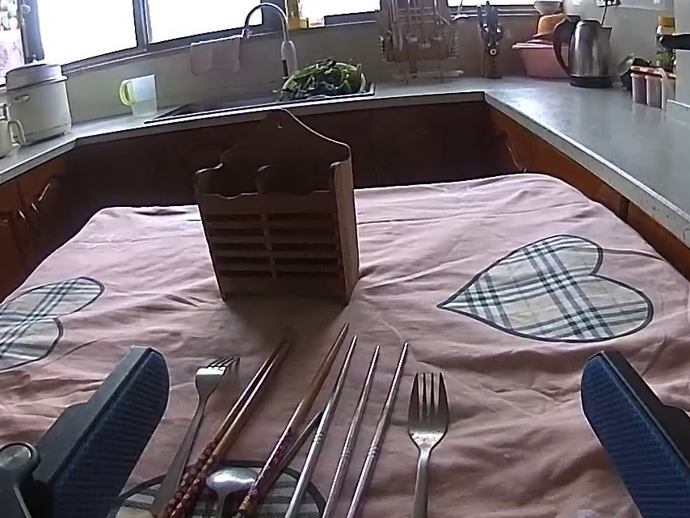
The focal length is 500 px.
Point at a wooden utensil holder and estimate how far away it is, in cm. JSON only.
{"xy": [279, 227], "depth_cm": 47.2}
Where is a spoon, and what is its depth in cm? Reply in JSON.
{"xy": [220, 508], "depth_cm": 24.6}
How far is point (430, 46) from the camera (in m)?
1.815
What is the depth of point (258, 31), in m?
1.985
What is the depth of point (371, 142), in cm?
156.3
